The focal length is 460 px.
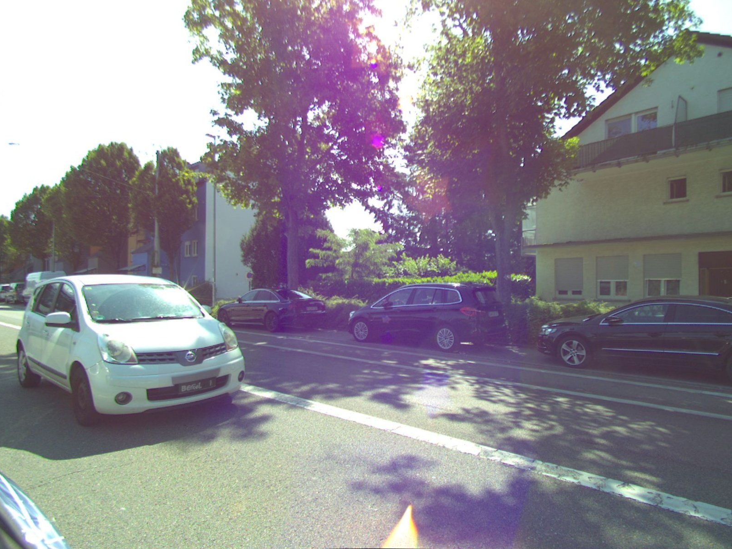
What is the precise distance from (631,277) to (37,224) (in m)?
59.6

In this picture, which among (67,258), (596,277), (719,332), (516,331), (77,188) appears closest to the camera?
(719,332)

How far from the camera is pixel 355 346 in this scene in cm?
1213

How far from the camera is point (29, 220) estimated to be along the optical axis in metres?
52.6

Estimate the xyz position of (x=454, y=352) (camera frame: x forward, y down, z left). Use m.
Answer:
(10.62, 1.77, -2.07)

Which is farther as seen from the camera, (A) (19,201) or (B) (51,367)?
(A) (19,201)

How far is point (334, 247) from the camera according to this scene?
2484 cm

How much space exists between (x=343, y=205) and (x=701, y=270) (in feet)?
46.7

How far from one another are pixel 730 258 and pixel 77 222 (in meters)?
42.3

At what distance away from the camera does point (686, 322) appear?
298 inches

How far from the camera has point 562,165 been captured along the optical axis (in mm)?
11575

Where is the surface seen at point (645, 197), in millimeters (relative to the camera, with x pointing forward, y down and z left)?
(16991, -2841, -10620)

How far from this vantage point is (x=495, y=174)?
12.2 m

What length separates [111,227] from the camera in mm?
38156

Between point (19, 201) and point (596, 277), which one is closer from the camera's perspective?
point (596, 277)

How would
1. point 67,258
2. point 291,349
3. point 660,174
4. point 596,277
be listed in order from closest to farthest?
1. point 291,349
2. point 660,174
3. point 596,277
4. point 67,258

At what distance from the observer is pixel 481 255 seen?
117 ft

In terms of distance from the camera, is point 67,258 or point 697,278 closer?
point 697,278

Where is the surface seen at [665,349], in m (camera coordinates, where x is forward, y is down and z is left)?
(7.64, 1.25, -5.12)

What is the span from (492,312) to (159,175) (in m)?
29.3

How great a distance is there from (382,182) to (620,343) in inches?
498

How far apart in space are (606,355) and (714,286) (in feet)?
33.6

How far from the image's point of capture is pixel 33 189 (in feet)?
179
